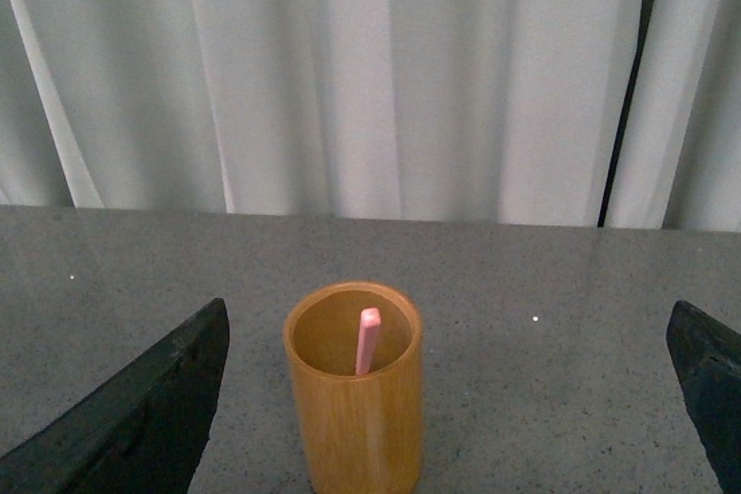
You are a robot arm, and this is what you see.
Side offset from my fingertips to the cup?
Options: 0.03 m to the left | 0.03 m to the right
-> 0.03 m to the left
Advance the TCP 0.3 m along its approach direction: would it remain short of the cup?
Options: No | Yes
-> No
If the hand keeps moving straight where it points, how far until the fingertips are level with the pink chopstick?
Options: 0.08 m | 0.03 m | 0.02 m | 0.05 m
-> 0.08 m
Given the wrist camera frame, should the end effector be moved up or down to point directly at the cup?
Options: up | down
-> down
